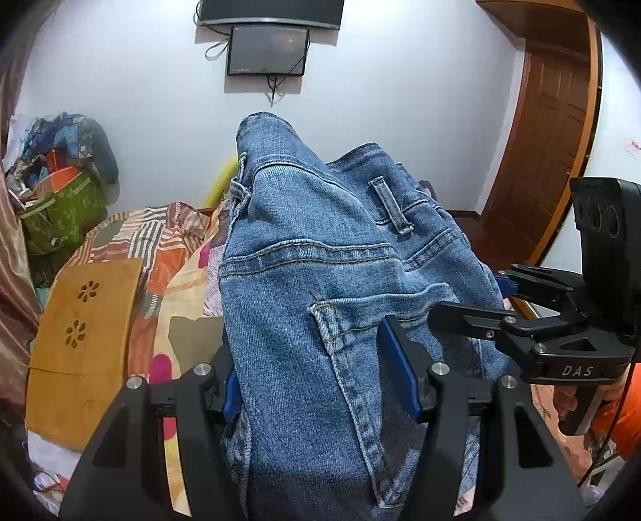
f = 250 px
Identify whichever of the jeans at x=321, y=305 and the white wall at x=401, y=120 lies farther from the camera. The white wall
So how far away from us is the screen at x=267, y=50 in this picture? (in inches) 34.4 inches
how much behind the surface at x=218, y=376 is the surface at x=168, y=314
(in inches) 14.0 inches
